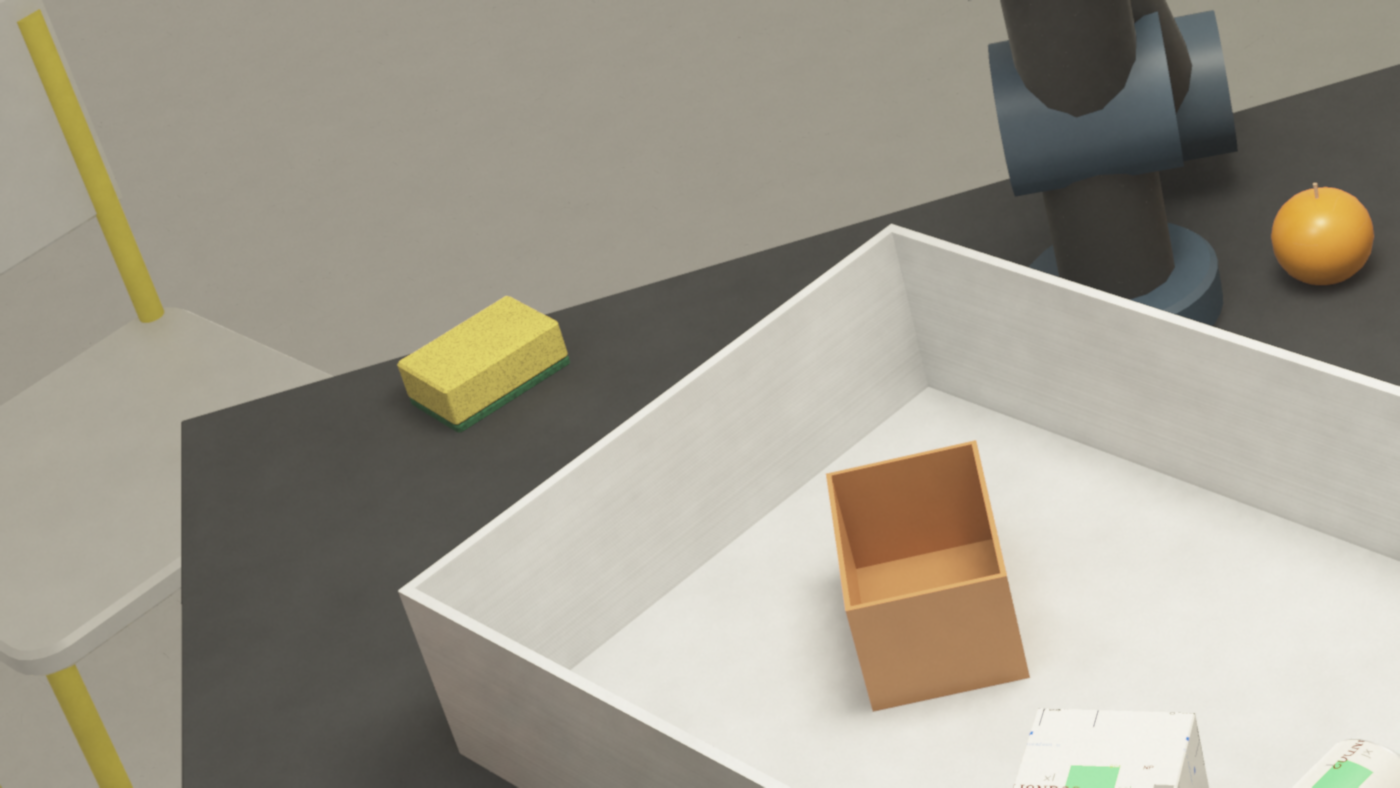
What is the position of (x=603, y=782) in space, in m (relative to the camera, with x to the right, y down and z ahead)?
(-0.050, 0.203, 1.481)

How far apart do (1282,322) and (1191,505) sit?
0.617 ft

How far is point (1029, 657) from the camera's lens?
1.555 m

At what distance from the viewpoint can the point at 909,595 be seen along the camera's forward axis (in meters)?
1.507

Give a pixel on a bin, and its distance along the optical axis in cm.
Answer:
(917, 549), 164.5 cm

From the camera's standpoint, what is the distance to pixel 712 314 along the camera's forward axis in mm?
1927

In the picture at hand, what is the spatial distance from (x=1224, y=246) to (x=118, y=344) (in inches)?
57.28

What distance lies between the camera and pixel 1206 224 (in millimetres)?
1872

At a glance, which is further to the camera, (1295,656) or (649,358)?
(649,358)

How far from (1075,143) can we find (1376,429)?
0.927 feet

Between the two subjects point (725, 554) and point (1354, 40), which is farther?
point (1354, 40)

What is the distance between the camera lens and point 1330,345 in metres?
1.729

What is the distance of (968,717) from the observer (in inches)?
60.09

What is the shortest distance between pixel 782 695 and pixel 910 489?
0.142m

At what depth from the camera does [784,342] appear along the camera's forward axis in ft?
5.540

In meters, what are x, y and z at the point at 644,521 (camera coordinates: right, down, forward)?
(-0.032, 0.074, 1.650)

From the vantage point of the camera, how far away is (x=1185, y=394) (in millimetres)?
1603

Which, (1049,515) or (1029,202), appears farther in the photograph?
(1029,202)
